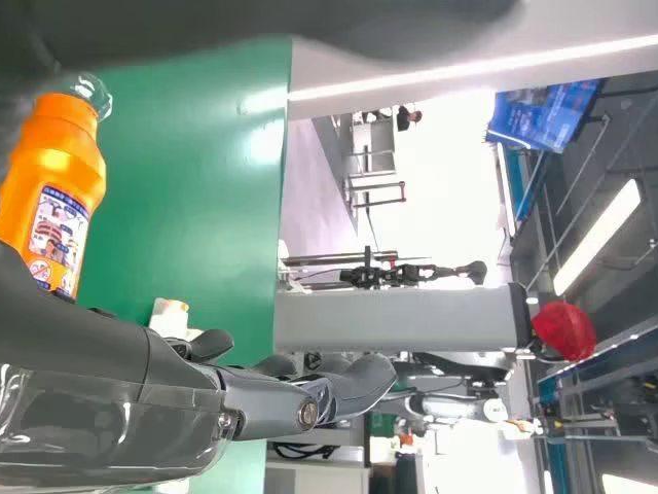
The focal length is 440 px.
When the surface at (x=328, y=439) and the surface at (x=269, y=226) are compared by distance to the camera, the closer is the surface at (x=269, y=226).
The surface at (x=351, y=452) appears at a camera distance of 2.52 meters.
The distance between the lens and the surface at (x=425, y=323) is 1.69 meters.
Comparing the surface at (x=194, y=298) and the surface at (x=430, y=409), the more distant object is the surface at (x=430, y=409).
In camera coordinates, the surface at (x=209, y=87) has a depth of 0.70 meters.
